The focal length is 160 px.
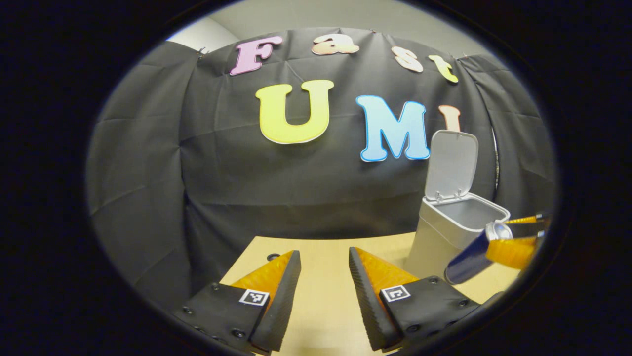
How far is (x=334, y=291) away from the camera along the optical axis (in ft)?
1.321

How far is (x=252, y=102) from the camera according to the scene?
1.959ft

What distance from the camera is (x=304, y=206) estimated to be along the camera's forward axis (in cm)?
70.1

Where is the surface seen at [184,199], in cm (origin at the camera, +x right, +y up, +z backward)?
(-80.2, -13.2, -68.8)

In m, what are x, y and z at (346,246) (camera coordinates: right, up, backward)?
(0.126, -0.341, -0.647)

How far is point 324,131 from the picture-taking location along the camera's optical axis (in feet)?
2.062

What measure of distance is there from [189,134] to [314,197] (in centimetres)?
78.9

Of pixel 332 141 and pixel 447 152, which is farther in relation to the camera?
pixel 332 141

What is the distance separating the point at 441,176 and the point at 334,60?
727 millimetres

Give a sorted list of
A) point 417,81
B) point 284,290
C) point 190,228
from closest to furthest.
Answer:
point 284,290 → point 417,81 → point 190,228

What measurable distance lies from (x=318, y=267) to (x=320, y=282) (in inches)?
3.28

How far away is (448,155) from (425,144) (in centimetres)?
36.8

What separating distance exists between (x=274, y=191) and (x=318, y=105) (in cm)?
46.4

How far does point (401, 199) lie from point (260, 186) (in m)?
0.675

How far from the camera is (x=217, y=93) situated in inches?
22.70

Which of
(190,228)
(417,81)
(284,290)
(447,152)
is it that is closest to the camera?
(284,290)

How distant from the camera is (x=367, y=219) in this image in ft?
2.368

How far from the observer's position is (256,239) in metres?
0.711

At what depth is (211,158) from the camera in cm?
64.7

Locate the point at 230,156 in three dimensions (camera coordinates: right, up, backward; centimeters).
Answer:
(-40.8, 12.4, -64.5)

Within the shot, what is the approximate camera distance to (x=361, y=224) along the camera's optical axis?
0.728 metres

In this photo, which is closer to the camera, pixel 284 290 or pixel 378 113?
pixel 284 290
